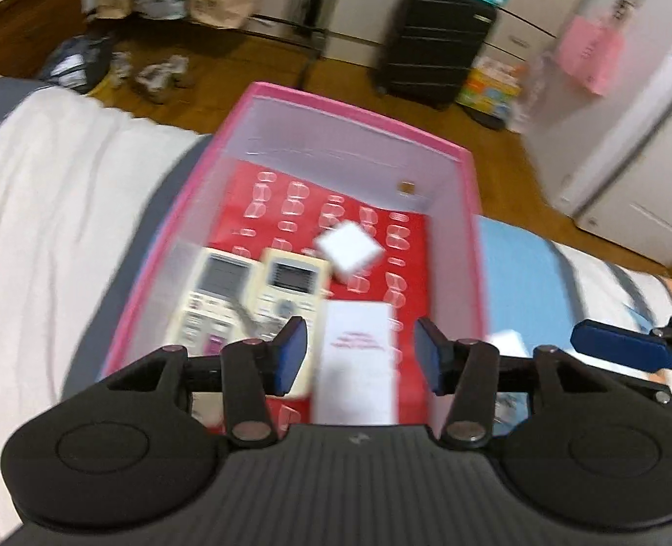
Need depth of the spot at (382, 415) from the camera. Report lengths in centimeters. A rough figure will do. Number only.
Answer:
24
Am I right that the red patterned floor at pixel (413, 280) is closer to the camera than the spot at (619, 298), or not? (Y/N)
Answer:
Y
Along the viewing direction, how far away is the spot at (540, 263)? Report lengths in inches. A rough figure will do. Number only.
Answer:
17
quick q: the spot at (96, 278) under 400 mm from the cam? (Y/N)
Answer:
Y
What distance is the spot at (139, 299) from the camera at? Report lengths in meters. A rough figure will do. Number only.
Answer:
0.18
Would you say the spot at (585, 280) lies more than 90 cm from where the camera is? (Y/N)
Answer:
N
